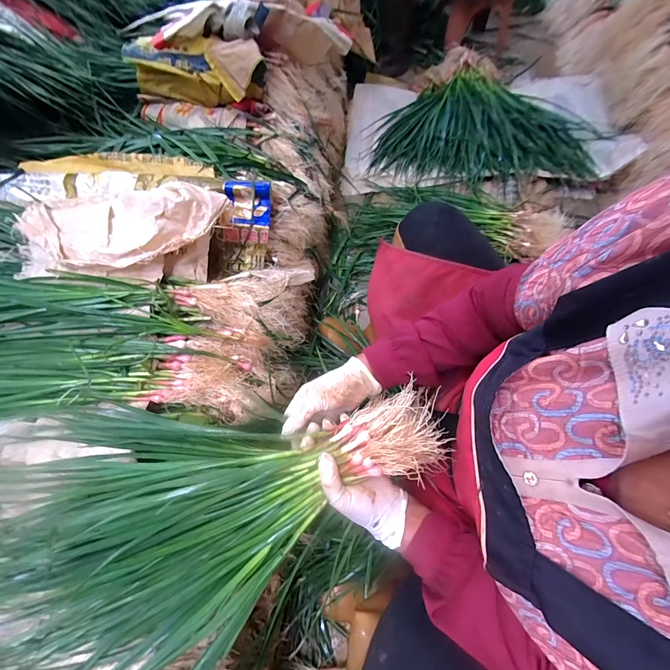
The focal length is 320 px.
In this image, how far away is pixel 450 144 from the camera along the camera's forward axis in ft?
3.711

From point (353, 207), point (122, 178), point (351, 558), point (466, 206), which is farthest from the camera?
point (353, 207)

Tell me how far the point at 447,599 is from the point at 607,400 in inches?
10.36

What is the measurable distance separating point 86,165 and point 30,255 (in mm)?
250

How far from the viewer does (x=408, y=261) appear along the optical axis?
50.6 centimetres

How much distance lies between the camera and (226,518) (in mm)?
388

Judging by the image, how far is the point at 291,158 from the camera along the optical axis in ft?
2.791

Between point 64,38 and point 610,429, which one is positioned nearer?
point 610,429

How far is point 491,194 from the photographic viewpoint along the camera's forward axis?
42.11 inches

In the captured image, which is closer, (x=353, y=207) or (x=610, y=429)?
(x=610, y=429)

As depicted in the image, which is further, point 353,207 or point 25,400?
point 353,207

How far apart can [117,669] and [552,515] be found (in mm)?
514

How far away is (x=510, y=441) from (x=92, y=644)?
54.4 centimetres

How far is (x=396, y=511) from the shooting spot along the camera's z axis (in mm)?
374

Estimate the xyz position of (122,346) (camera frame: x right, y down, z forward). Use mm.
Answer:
(-355, 19, 540)

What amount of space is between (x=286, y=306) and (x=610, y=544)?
2.006ft

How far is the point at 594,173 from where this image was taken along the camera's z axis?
1079 mm

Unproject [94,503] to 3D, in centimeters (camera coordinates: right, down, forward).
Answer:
(-30.8, 21.5, 41.2)

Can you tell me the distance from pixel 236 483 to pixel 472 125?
133.7 centimetres

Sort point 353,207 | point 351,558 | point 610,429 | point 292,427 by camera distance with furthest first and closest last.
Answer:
point 353,207 > point 351,558 > point 292,427 > point 610,429

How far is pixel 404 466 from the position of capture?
354 mm

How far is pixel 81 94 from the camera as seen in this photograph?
78.2 centimetres

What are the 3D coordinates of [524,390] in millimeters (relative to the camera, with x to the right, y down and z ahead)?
(147, 43, 251)
